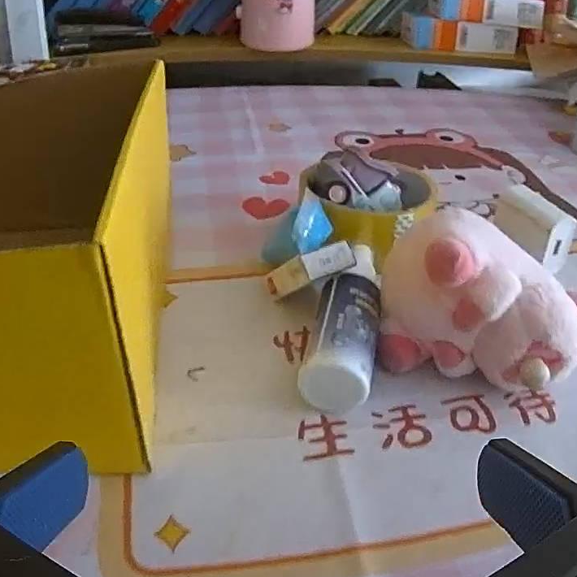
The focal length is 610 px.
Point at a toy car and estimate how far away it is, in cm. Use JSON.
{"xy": [368, 197], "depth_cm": 36.7}
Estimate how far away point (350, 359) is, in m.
0.266
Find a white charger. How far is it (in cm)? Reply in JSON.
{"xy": [542, 230], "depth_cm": 35.6}
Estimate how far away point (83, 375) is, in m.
0.207
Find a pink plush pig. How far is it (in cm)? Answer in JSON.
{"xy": [478, 292], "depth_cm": 26.0}
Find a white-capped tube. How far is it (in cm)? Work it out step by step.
Location: (344, 340)
Endpoints: (314, 331), (376, 349)
Size in pixels = sqrt((376 - 314)^2 + (349 - 331)^2) = 65 px
Real size ≈ 3.0 cm
Distance = focal length * real size / size in pixels = 610 * 3.0 / 65 = 28.2 cm
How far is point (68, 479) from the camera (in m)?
0.124
